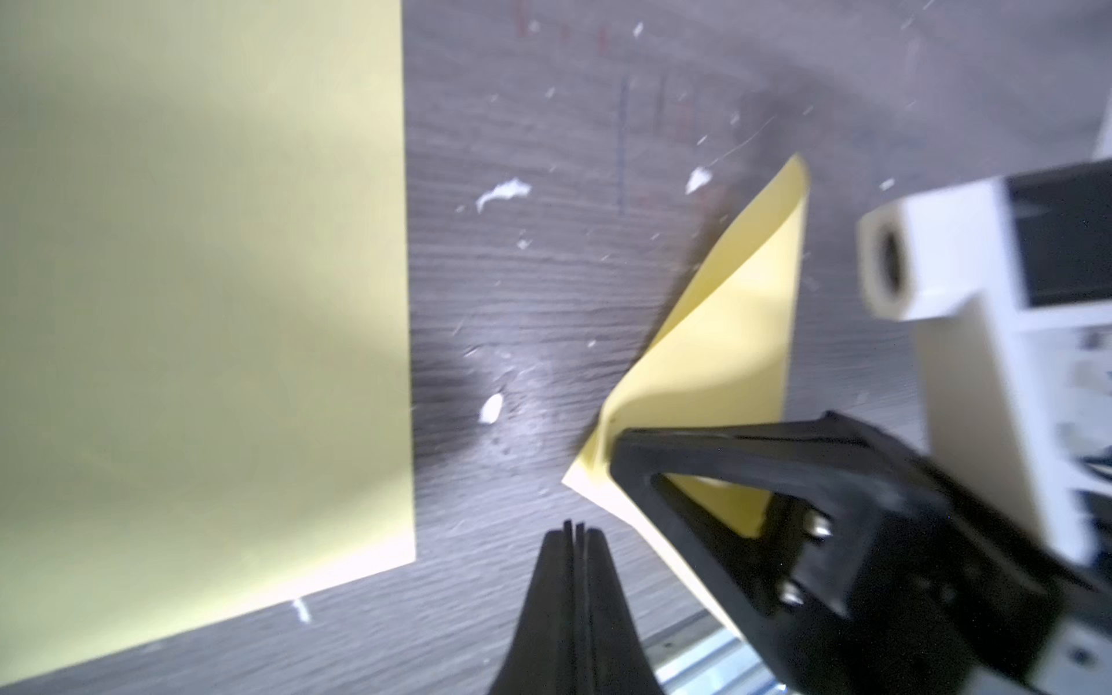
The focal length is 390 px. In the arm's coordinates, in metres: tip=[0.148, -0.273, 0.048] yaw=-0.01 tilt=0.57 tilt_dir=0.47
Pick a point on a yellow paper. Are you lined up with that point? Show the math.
Yellow paper: at (206, 459)
Spot straight below the gripper: (504, 480)
Error right in the image ≈ -0.071 m
Error up in the image ≈ 0.025 m
Image right, in the arm's axes = (cos(yaw), sin(yaw)) = (cos(-0.01), sin(-0.01)) = (1.000, -0.010)
Image up, in the arm's axes = (-sin(yaw), cos(yaw)) = (0.010, 1.000)
Move = error right × image right + error up × image up = -0.071 × (1.000, -0.010) + 0.025 × (0.010, 1.000) = (-0.071, 0.026) m
Goal = tip + move = (0.148, -0.273) + (-0.071, 0.026) = (0.077, -0.247) m
Distance to move = √((-0.071)² + 0.026²) = 0.076 m
Lined up (within 0.02 m)? 0.076 ≥ 0.02, so no
